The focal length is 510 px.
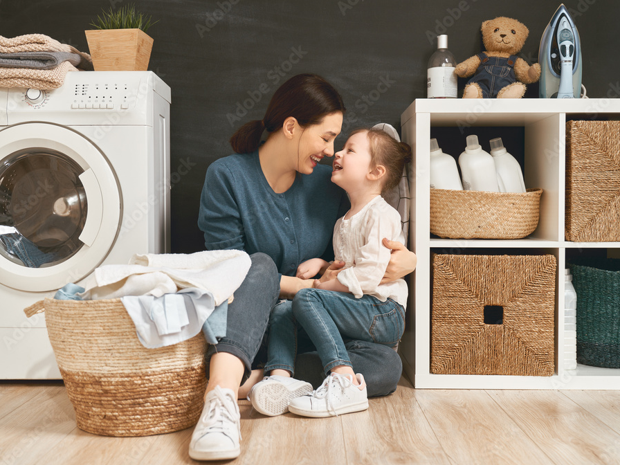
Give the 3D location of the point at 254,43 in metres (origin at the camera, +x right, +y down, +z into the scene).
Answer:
(-0.20, -0.69, 1.87)

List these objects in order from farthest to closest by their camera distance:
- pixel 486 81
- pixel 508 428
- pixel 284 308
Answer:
1. pixel 486 81
2. pixel 284 308
3. pixel 508 428

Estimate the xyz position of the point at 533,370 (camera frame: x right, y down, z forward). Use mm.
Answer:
(647, 400, 1498)

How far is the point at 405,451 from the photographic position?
3.49ft

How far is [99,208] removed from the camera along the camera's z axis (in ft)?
4.93

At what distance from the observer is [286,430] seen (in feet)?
3.84

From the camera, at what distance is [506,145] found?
1.87m

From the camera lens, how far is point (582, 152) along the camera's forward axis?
58.7 inches

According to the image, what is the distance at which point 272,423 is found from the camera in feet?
3.98

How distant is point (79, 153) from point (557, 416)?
1.47m

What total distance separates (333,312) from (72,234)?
83 centimetres

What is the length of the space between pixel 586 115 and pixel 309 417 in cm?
124

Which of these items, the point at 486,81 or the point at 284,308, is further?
the point at 486,81

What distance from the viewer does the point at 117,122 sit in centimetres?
152

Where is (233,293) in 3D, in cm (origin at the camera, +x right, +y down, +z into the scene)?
(-19, 15, 125)

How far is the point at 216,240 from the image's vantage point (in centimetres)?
155

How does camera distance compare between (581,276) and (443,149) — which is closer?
(581,276)

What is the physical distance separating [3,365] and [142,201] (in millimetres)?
642

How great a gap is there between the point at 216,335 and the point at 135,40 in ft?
3.31

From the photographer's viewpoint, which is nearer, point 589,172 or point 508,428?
point 508,428

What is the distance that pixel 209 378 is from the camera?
3.87 ft

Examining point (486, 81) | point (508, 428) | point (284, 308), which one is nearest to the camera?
point (508, 428)

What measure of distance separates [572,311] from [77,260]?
1.47 metres
